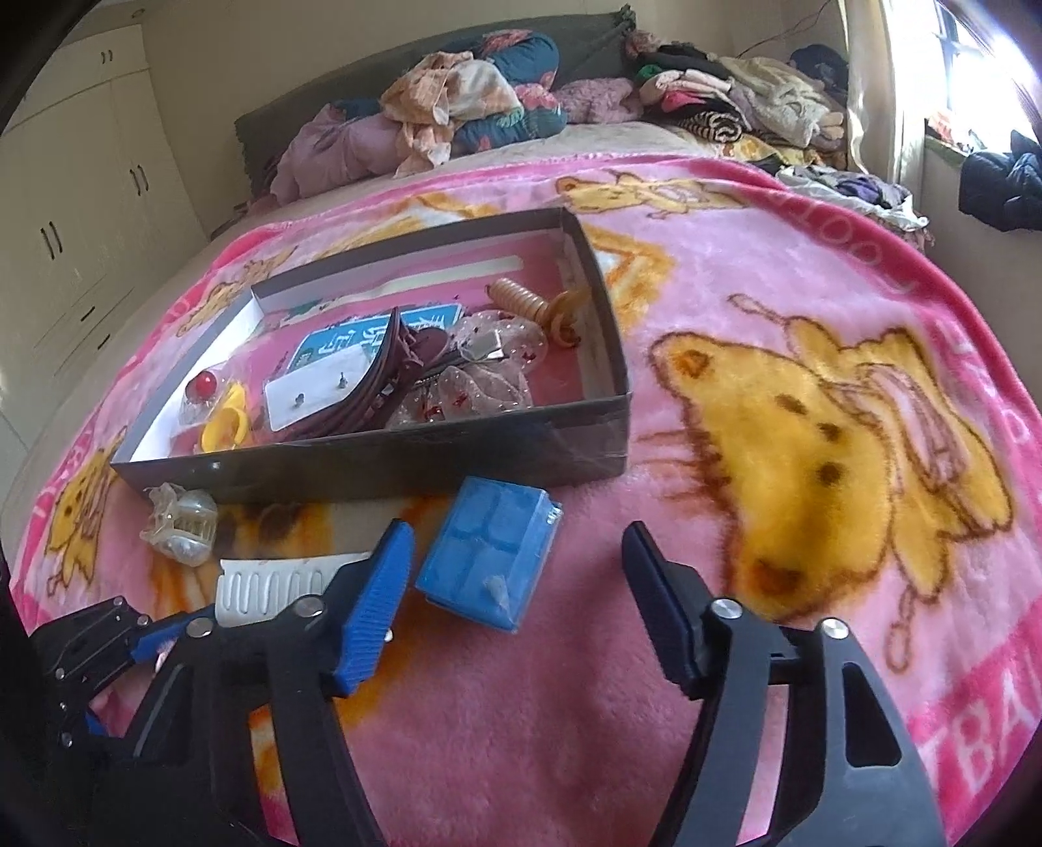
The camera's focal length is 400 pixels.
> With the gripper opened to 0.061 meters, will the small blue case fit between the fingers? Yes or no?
yes
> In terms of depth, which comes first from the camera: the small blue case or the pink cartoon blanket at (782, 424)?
the small blue case
